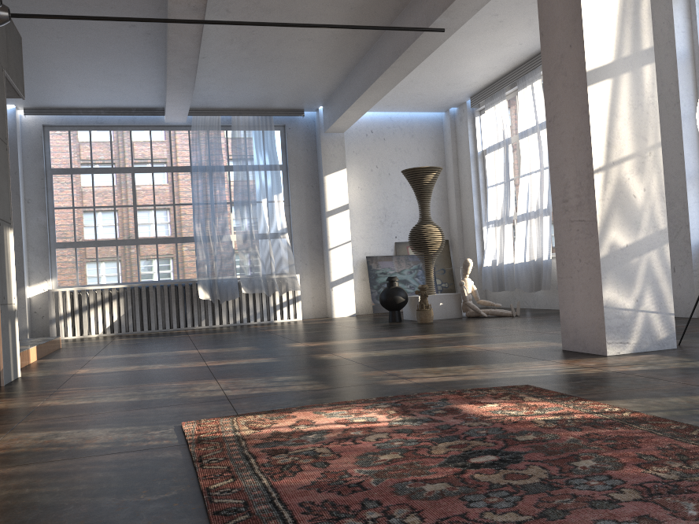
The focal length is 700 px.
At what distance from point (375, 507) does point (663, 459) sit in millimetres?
956

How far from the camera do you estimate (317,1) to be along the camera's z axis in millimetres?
8226

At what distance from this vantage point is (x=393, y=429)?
281 cm

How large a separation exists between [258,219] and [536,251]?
16.7ft

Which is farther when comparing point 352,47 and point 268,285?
point 268,285

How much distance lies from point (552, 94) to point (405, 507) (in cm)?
422

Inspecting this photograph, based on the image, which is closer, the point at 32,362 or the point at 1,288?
the point at 1,288

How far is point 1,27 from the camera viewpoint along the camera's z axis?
6.27 meters

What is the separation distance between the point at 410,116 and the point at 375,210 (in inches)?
82.0

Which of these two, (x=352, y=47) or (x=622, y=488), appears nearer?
(x=622, y=488)

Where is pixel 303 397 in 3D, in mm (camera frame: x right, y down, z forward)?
(-258, 765, 3930)

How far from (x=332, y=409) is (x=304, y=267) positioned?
397 inches

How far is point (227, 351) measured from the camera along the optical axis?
733cm

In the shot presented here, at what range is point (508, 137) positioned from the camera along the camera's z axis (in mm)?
11880

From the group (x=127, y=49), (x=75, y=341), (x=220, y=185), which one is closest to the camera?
(x=127, y=49)

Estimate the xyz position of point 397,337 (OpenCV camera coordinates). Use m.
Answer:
(0.52, 0.83, 7.56)

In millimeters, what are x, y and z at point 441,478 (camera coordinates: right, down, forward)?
(282, 660, 2113)

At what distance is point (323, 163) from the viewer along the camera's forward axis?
43.3 feet

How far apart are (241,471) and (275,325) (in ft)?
31.1

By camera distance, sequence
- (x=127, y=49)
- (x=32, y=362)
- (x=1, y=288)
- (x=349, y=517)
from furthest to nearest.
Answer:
1. (x=127, y=49)
2. (x=32, y=362)
3. (x=1, y=288)
4. (x=349, y=517)

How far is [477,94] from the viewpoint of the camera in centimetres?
1281

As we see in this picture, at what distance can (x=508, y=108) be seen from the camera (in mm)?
12274

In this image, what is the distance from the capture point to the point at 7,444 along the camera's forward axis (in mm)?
3176
